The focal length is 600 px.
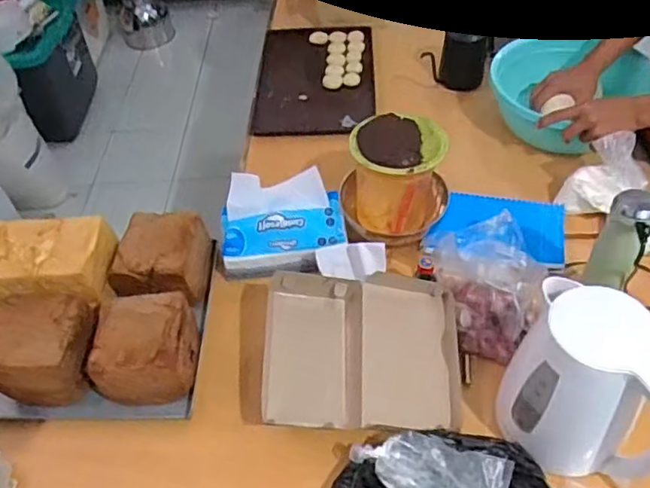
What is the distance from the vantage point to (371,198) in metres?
0.933

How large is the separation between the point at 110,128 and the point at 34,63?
36.2cm

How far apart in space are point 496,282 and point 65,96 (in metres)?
1.865

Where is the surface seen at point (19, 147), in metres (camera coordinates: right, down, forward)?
(-0.971, -0.307, 1.910)

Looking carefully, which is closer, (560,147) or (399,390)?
(399,390)

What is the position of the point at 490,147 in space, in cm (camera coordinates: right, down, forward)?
(29.1, -17.0, 105.6)

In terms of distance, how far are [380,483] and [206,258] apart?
0.415m

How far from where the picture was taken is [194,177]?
2.186m

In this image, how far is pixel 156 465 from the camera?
2.520 feet

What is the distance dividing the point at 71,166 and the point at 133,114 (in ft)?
1.104

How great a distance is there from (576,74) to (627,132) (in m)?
0.233

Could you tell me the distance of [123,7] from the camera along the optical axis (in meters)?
2.571

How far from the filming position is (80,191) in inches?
83.45

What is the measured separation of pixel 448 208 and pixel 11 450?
0.690 metres

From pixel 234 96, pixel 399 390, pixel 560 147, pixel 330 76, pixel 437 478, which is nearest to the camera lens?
pixel 437 478

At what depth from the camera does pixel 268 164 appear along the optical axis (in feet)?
3.627

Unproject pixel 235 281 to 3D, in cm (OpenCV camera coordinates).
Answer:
(-13.7, 5.7, 92.3)

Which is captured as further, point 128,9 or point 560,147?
point 128,9

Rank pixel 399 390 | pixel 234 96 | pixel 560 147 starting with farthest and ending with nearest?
pixel 234 96 > pixel 560 147 > pixel 399 390

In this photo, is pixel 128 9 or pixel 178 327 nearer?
pixel 178 327

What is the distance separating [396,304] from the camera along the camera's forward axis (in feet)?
2.723

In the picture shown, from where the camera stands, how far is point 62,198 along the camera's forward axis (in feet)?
6.780

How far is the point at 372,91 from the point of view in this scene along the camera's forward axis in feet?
3.929
